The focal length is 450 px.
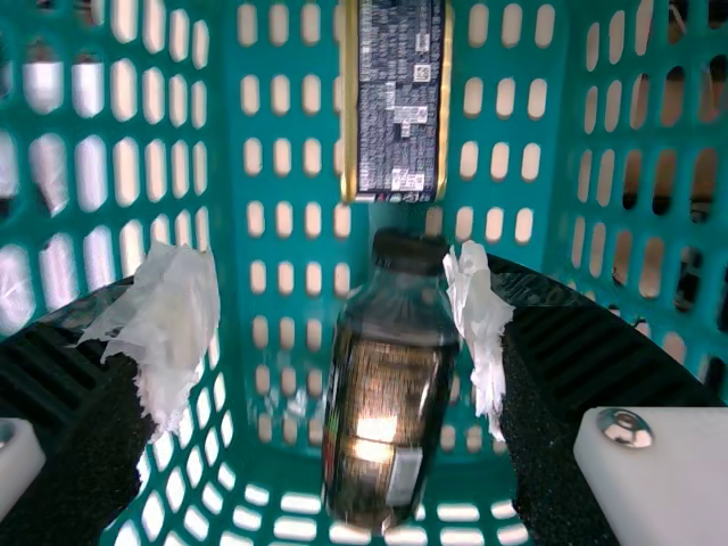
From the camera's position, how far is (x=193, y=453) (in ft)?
0.817

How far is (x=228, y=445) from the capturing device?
289 millimetres

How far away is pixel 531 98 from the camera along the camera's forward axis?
25.0 centimetres

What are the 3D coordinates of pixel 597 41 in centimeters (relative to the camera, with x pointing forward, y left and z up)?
(21.8, -11.6, 11.1)

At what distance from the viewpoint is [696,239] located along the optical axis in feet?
0.521

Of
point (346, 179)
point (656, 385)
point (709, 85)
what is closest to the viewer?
point (656, 385)

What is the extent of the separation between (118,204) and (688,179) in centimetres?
22.0

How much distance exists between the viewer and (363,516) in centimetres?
24.0

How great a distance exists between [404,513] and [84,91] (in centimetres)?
24.8

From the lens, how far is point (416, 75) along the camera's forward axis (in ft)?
0.657

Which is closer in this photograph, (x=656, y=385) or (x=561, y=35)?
(x=656, y=385)

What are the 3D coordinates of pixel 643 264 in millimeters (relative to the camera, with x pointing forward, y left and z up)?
(186, -118, 1)

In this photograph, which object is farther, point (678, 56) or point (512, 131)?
point (512, 131)

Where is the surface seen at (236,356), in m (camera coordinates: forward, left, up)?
(0.293, 0.085, -0.060)

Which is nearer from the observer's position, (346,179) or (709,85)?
(709,85)

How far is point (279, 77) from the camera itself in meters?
0.254

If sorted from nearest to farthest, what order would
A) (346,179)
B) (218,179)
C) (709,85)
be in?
(709,85)
(346,179)
(218,179)

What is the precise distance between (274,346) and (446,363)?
0.127 metres

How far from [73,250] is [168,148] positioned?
2.80 inches

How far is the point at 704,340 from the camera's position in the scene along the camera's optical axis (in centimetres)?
15.6

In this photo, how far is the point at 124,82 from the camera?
0.177 metres

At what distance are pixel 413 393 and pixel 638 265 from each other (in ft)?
0.385

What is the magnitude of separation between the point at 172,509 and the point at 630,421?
24.0 cm
